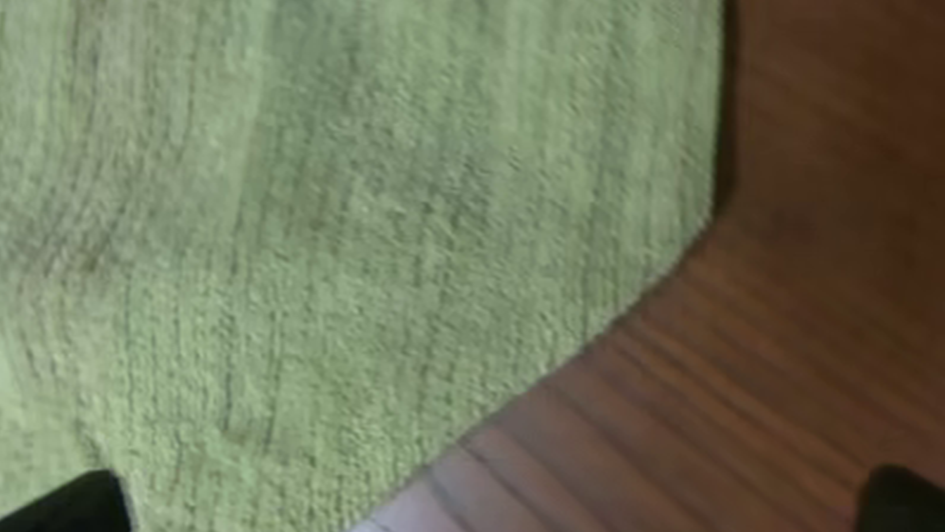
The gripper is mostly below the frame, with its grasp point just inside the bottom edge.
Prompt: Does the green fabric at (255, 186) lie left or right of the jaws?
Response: To grasp the green fabric at (255, 186), the jaws have to slide left.

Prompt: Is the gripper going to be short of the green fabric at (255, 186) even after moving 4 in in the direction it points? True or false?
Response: True

